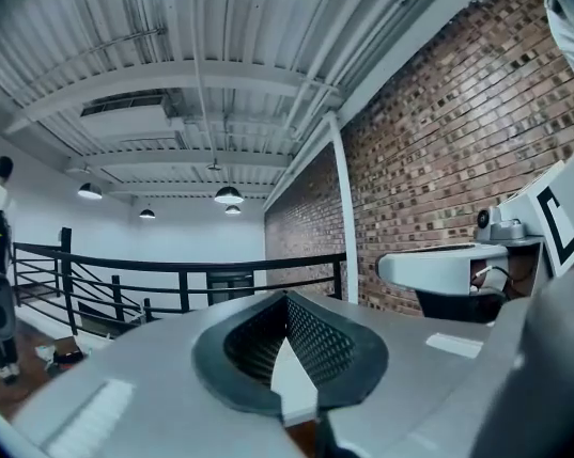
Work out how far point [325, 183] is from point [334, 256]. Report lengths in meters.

I get 1.051 meters.

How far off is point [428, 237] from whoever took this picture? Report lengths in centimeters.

That's 87.4 centimeters.

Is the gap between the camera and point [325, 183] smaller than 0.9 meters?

No

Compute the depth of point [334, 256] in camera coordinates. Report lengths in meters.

That's 1.610 meters.

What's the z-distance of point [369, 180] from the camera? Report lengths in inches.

The camera is 53.9 inches from point [369, 180].

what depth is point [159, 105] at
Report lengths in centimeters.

Depth: 126.6 centimeters.

